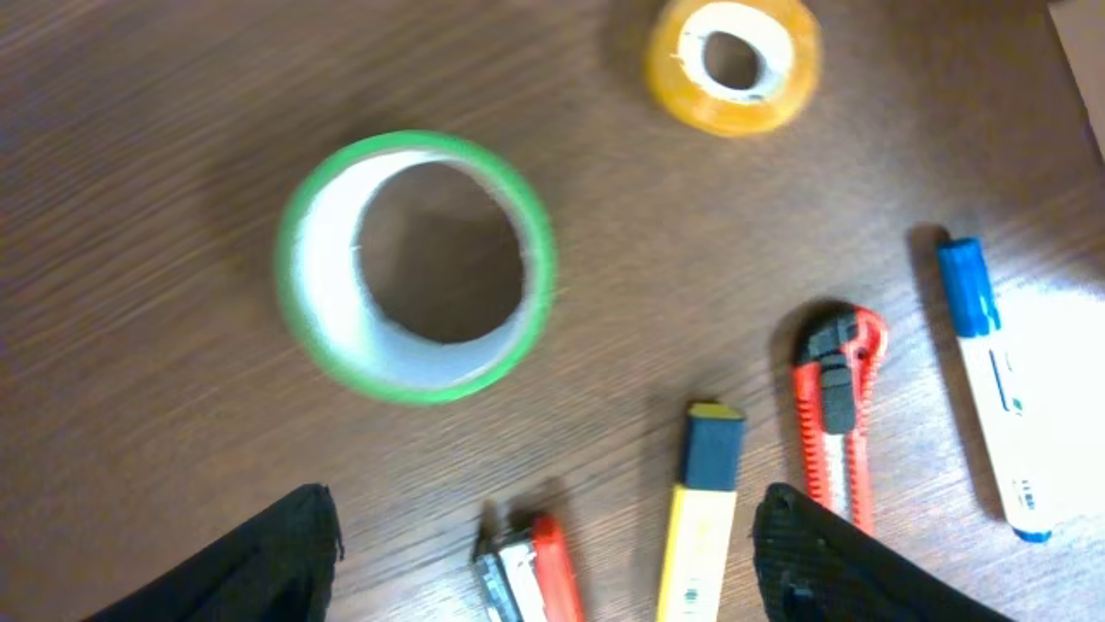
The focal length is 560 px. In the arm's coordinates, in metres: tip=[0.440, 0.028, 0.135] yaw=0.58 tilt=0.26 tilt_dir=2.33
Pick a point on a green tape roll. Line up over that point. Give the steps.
Green tape roll: pixel (328, 275)
Going straight down, the gripper lands at: (567, 323)
Offset right in the picture ≈ -0.088 m
Offset up in the picture ≈ 0.023 m
Picture right, in the arm's axes = (cos(yaw), sin(yaw)) = (cos(0.58), sin(0.58)) = (0.836, 0.548)
Picture up, in the arm's axes = (-sin(yaw), cos(yaw)) = (-0.548, 0.836)
Move = offset right × picture right + offset up × picture up = -0.088 × (0.836, 0.548) + 0.023 × (-0.548, 0.836) = (-0.086, -0.029) m
Target = tip + move = (0.440, 0.028) + (-0.086, -0.029) = (0.354, -0.001) m
Length of the move = √((-0.086)² + (-0.029)²) = 0.091 m
Lined up before the move (within 0.02 m)? 0.091 ≥ 0.02, so no
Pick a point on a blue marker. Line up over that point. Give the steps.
Blue marker: pixel (993, 389)
Going straight down, the gripper lands at: (567, 323)
Offset right in the picture ≈ 0.173 m
Offset up in the picture ≈ -0.022 m
Picture right, in the arm's axes = (cos(yaw), sin(yaw)) = (cos(0.58), sin(0.58)) = (0.836, 0.548)
Picture up, in the arm's axes = (-sin(yaw), cos(yaw)) = (-0.548, 0.836)
Move = offset right × picture right + offset up × picture up = 0.173 × (0.836, 0.548) + (-0.022) × (-0.548, 0.836) = (0.157, 0.076) m
Target = tip + move = (0.440, 0.028) + (0.157, 0.076) = (0.597, 0.104) m
Length of the move = √(0.157² + 0.076²) = 0.174 m
Lined up before the move (within 0.02 m)? 0.174 ≥ 0.02, so no
